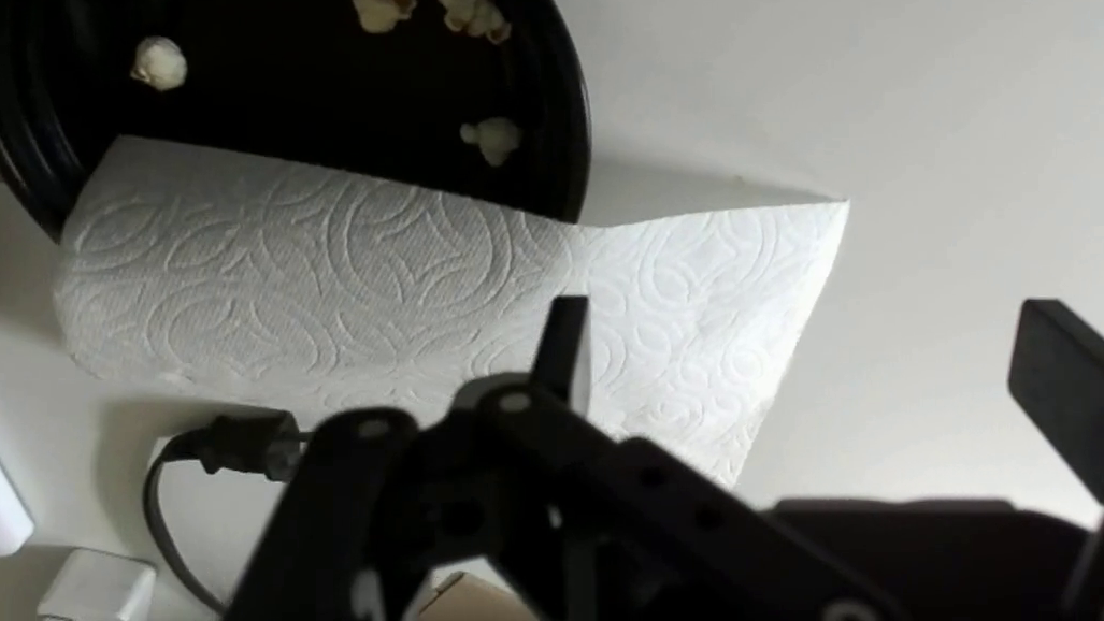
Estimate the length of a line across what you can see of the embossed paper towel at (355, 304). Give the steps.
True size ≈ 27.2 cm
Opposite edges: (52, 277), (795, 344)
Size in pixels = √((795 − 52)² + (344 − 277)²) = 746 px
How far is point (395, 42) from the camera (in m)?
0.270
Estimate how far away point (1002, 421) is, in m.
0.377
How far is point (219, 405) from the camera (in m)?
0.365
